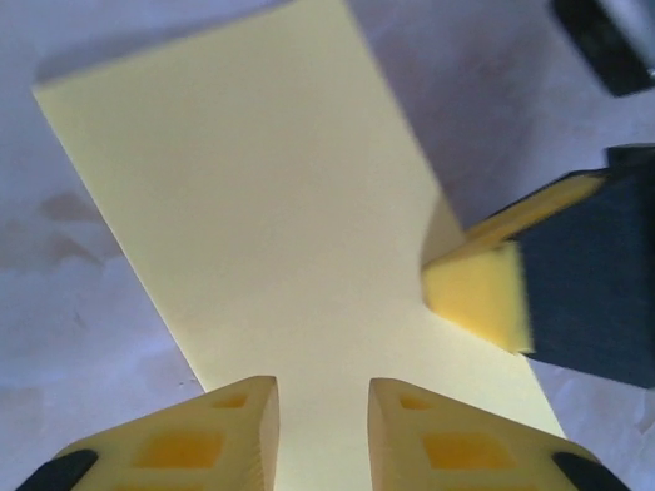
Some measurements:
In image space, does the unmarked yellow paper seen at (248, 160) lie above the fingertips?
Yes.
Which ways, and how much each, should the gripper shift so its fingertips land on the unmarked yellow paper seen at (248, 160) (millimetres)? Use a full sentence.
Measured from the fingertips in the gripper frame, the unmarked yellow paper lies 23 millimeters to the left, 23 millimeters up and 73 millimeters forward.
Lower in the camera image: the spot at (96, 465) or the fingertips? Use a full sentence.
In the camera image, the spot at (96, 465) appears lower than the fingertips.
